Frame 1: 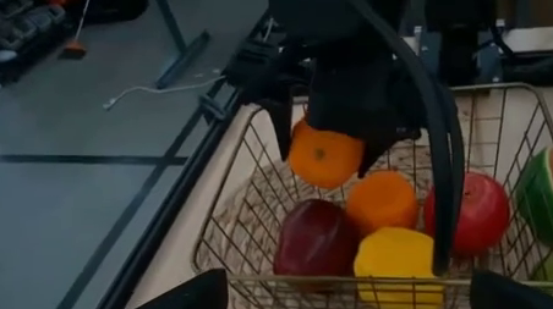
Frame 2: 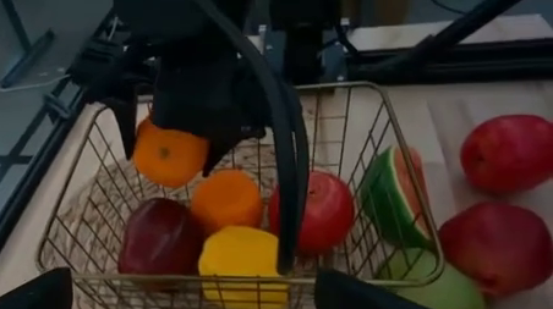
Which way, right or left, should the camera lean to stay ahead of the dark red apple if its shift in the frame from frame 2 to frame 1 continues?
right
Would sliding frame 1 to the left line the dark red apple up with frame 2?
yes
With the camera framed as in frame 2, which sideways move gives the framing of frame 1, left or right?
left
